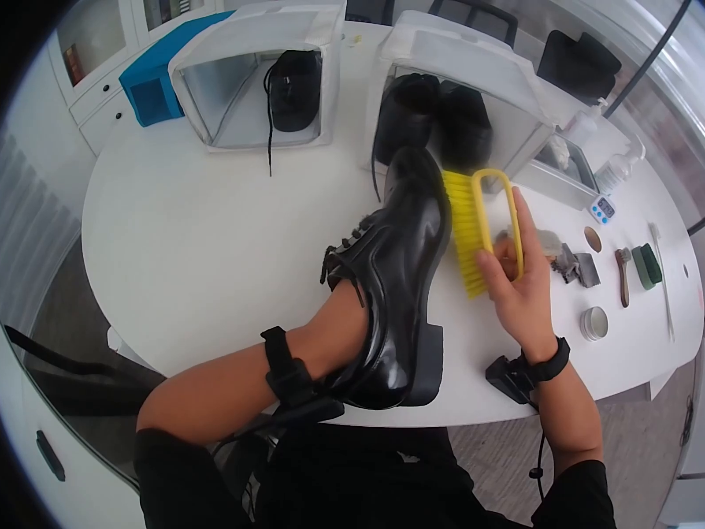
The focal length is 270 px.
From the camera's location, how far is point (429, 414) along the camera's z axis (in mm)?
266

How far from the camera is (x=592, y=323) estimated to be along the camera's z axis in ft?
0.998

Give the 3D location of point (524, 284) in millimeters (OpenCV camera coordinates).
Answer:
(169, 19, 227)

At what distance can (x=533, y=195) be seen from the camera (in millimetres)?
420

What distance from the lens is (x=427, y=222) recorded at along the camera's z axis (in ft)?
0.822

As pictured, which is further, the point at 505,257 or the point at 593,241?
the point at 593,241

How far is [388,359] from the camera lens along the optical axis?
22.8 cm

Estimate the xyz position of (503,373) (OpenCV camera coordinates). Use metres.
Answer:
(0.167, 0.124, 0.252)

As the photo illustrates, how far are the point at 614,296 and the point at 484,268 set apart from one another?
1.251ft

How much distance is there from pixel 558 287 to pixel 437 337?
11.07 inches

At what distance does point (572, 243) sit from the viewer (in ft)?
1.254

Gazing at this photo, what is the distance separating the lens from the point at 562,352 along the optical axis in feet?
0.723

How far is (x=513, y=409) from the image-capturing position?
0.862ft

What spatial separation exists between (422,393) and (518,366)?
0.422 ft

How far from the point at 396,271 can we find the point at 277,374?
0.432 feet

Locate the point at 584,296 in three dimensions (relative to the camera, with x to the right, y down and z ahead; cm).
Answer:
(39.1, 5.2, 33.0)

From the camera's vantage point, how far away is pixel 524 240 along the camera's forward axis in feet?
0.755

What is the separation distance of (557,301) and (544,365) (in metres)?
0.176

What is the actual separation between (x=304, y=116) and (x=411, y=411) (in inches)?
18.15
